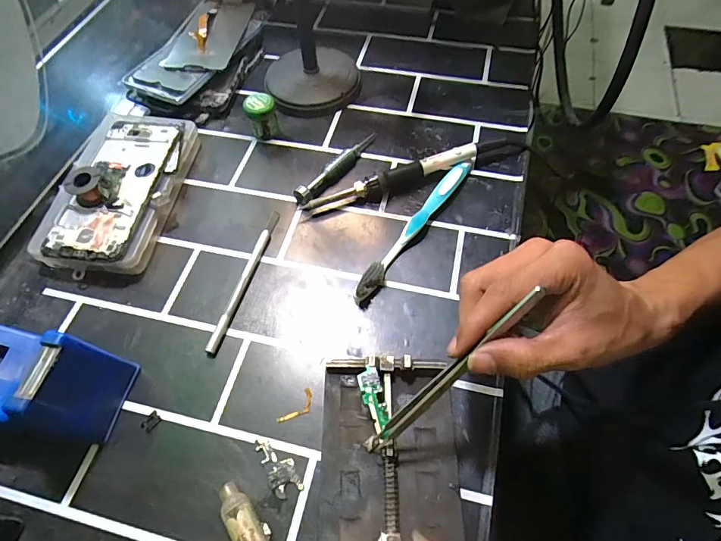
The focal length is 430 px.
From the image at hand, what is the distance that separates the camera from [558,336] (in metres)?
0.23

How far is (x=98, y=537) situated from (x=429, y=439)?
0.721 ft

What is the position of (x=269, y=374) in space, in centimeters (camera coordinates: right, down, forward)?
(-6.8, 7.8, 31.9)

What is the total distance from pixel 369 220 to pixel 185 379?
0.20 metres

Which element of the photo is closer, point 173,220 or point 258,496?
point 258,496

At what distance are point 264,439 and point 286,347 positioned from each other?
68 mm

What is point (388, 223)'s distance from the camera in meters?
0.39

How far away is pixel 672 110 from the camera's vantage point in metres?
1.60

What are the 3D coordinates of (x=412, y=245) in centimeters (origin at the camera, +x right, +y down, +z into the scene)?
(4.6, -2.2, 37.4)

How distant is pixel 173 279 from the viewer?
0.37 m

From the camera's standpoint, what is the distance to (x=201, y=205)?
0.41 m

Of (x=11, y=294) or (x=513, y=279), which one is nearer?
(x=513, y=279)

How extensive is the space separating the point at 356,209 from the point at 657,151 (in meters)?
1.56

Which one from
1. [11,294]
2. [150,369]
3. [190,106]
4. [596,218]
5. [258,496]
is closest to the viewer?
[258,496]

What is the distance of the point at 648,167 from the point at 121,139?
5.365 feet

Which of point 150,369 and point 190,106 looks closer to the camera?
point 150,369

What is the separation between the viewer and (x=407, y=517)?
10.26 inches

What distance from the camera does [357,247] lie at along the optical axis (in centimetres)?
37.7

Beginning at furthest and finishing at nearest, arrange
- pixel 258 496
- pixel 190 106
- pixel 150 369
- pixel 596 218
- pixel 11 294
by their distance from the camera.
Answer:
1. pixel 596 218
2. pixel 190 106
3. pixel 11 294
4. pixel 150 369
5. pixel 258 496

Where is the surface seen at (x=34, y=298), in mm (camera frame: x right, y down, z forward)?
(-278, 24, 362)

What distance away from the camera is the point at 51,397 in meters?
0.25

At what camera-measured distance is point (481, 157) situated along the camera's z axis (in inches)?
16.58

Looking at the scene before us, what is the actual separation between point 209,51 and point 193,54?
18 millimetres
